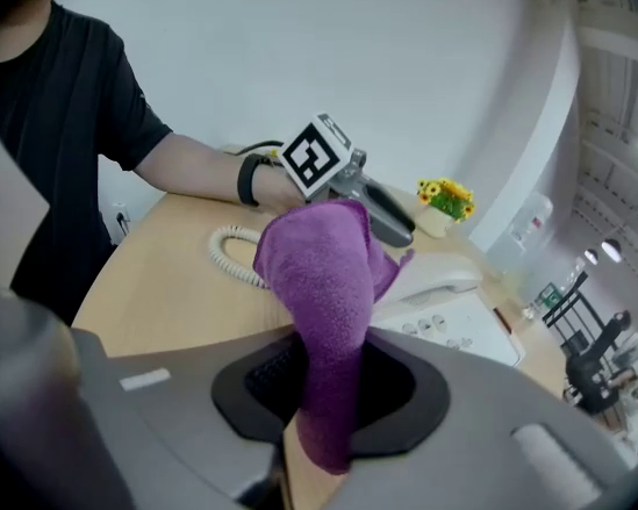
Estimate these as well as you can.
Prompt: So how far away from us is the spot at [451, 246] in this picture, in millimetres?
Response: 462 mm.

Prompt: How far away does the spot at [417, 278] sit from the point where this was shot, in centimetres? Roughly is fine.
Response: Somewhere near 15 cm.

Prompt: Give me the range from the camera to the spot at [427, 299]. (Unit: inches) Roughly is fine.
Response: The spot at [427, 299] sits about 7 in away.

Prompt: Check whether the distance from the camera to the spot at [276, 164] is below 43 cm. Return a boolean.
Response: True

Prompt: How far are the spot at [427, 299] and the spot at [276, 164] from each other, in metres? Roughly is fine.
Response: About 0.26 m apart.

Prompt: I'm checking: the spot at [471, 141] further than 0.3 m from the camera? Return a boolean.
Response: True

